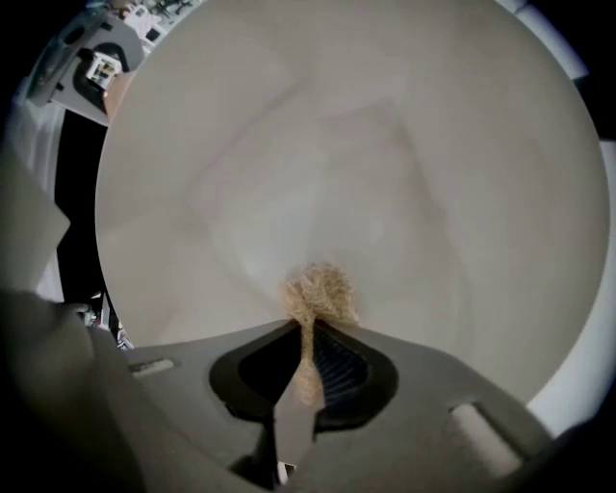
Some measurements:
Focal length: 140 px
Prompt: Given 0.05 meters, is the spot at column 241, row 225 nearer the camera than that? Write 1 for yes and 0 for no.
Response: 0

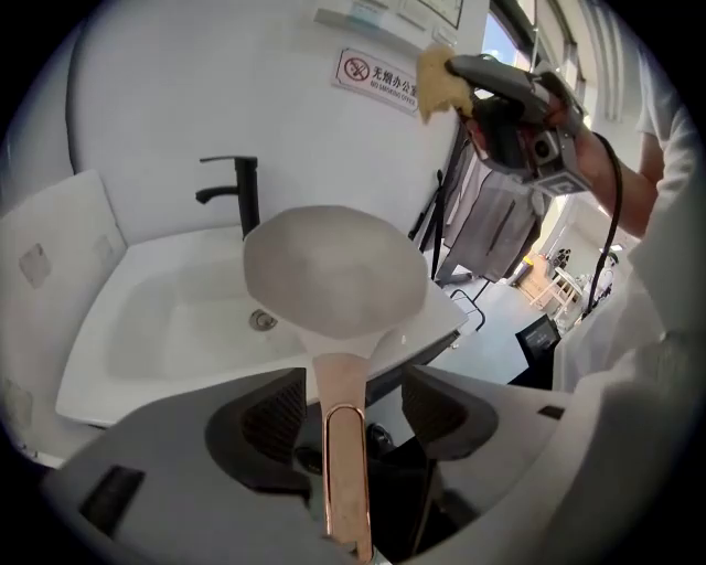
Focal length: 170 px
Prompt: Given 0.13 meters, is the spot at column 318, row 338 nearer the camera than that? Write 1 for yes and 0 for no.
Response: 0

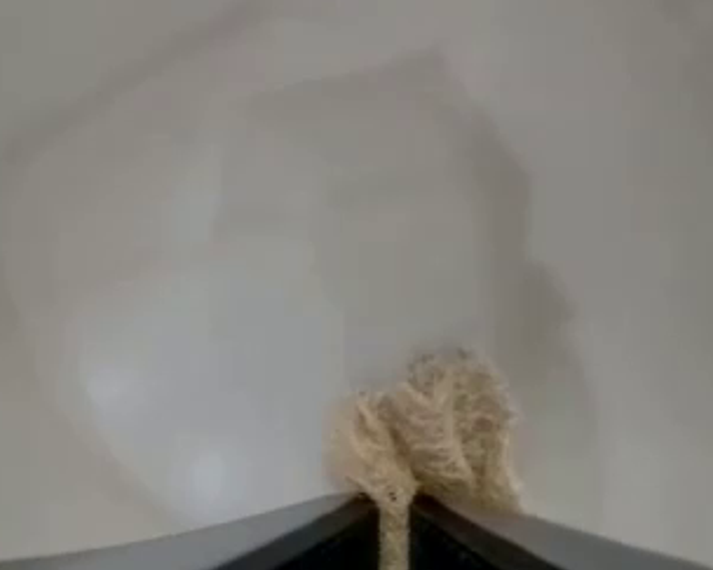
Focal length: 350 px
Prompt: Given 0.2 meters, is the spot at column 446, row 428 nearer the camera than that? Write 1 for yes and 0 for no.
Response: 1

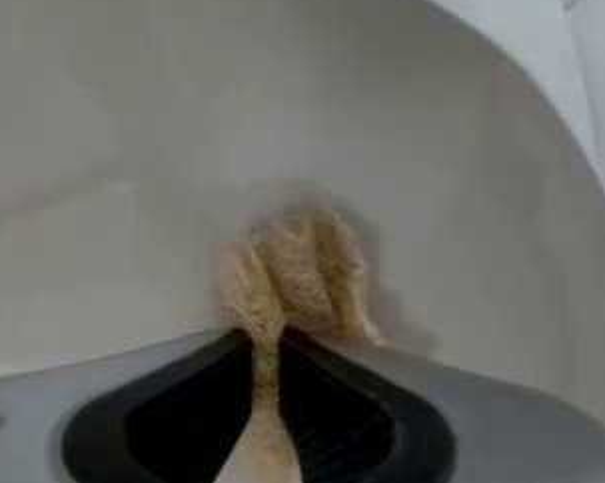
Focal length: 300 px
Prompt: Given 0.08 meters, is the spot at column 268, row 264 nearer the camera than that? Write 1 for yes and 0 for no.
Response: 0

